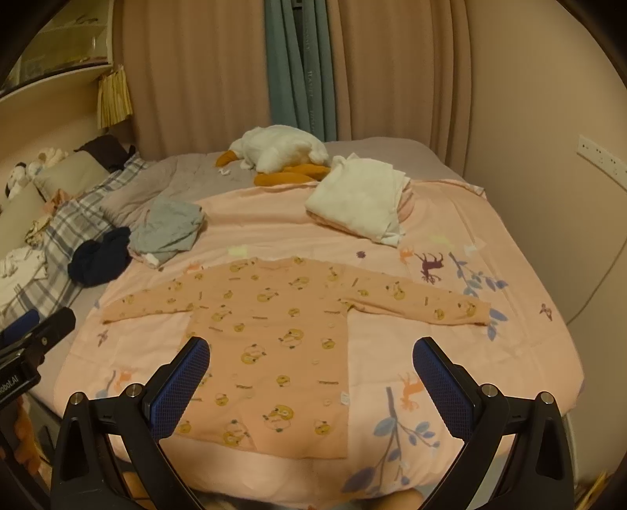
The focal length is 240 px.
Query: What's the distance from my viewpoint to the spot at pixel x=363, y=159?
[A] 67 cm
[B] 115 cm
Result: [A]
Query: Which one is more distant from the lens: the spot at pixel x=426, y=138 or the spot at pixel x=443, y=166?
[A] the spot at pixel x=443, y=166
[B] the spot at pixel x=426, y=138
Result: [B]
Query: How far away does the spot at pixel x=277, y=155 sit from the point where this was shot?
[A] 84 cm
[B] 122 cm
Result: [A]
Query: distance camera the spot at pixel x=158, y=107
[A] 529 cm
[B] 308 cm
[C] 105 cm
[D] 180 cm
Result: [C]
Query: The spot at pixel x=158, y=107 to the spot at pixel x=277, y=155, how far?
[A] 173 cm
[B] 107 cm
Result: [B]
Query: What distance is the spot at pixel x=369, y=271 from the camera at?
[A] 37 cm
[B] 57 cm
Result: [B]
